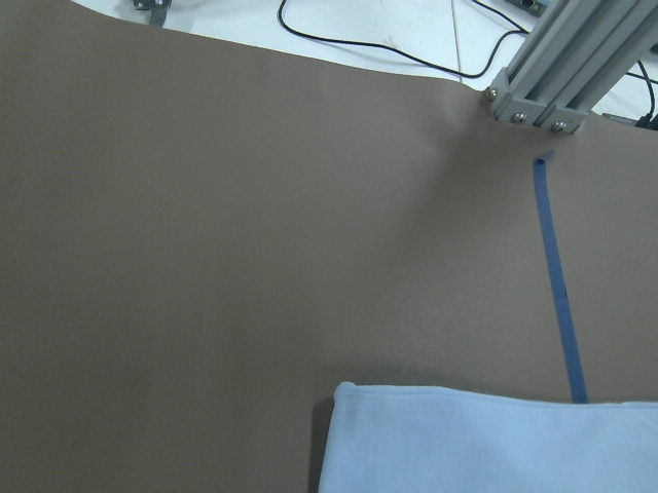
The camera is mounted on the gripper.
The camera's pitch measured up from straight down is 30 deg.
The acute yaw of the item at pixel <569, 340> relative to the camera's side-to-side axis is 85 deg.
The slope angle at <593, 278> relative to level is 0 deg.
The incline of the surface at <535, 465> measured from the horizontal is 2 deg.
